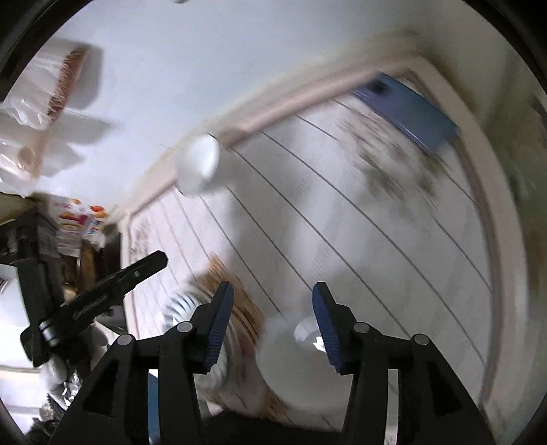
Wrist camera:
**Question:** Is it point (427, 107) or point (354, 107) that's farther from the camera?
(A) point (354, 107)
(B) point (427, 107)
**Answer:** (A) point (354, 107)

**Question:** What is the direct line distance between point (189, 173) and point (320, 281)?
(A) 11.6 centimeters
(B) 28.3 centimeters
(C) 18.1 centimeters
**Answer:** (B) 28.3 centimeters

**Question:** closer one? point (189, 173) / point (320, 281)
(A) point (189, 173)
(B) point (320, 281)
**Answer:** (B) point (320, 281)

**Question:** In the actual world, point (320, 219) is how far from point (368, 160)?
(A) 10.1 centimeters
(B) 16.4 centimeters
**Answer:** (A) 10.1 centimeters

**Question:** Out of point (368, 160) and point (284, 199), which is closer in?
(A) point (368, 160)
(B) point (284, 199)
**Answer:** (A) point (368, 160)

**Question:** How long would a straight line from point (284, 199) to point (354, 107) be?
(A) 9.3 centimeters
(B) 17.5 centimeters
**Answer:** (B) 17.5 centimeters

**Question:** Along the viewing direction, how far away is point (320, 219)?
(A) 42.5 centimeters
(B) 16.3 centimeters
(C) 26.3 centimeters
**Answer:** (C) 26.3 centimeters

